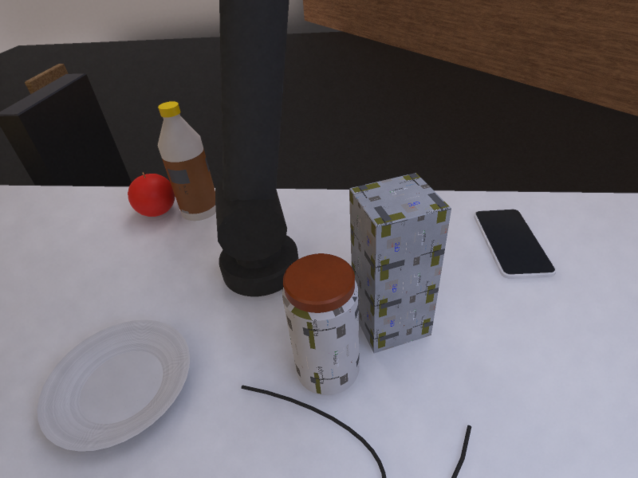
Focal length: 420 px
Estimate the camera's range to the point at (210, 255). Spell it out. six hundred sixty-three millimetres
Between the phone seen at (513, 244) and the box seen at (397, 257), which is at greater depth? the phone
Report the depth value at the bottle seen at (186, 165). Spell it out. six hundred seventy millimetres
Give me the range from the camera to the point at (378, 458). Spell it out. four hundred four millimetres
Need to know if the jar seen at (323, 322) is further from the camera than the point at (229, 227). no
Distance of the point at (497, 197) from the lens? Spell it out. seven hundred twenty-eight millimetres
Would you say the point at (332, 388) sits under 820 millimetres away from the camera? yes
